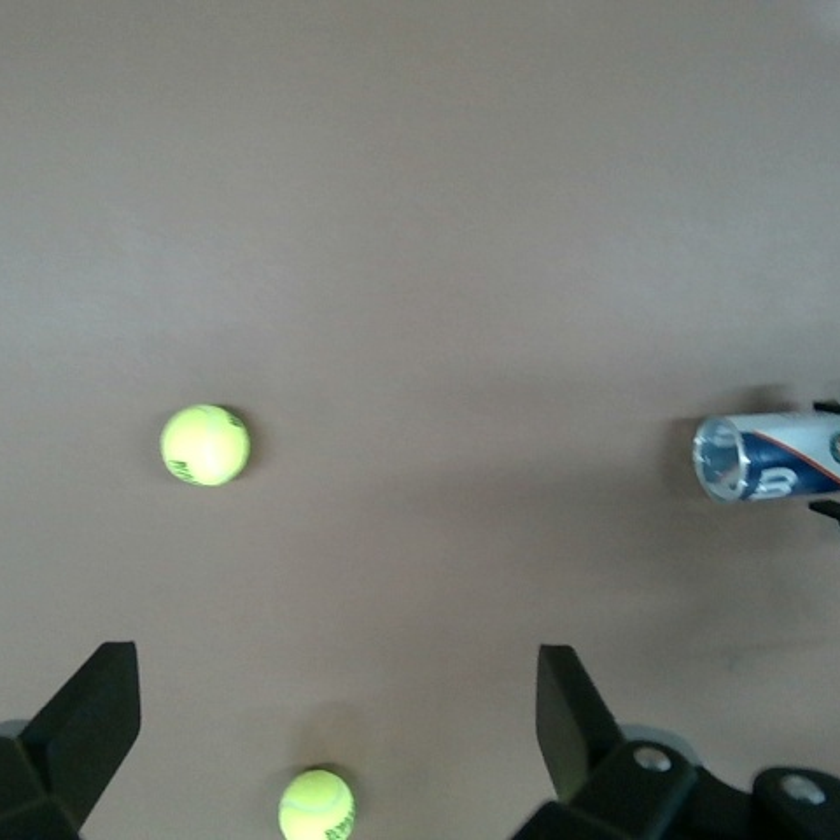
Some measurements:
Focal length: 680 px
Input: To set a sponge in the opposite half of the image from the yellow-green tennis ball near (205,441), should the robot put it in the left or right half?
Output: right
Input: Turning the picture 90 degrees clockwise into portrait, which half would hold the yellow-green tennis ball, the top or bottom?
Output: top
